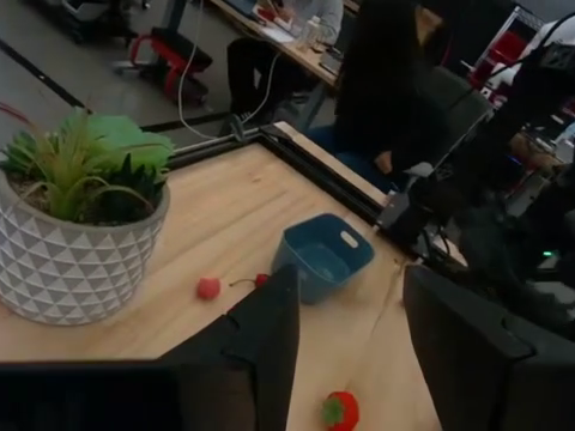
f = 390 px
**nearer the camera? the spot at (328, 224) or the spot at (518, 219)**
the spot at (518, 219)

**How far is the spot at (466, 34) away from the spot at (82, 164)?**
4647 millimetres

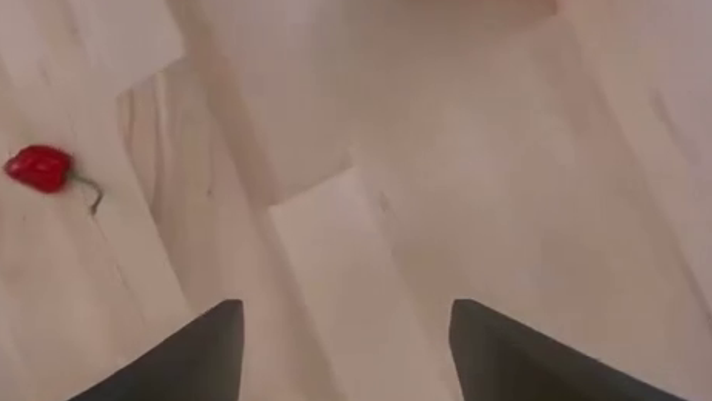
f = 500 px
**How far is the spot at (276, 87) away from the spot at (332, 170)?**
43 millimetres

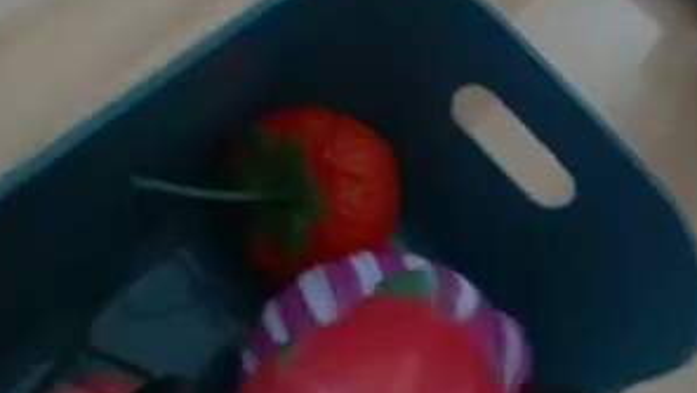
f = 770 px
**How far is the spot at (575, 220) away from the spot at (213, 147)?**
79 millimetres

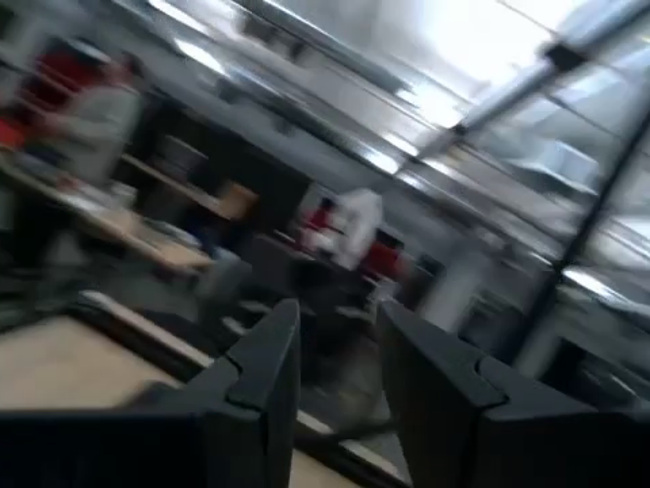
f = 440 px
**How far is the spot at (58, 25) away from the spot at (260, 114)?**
2010 millimetres

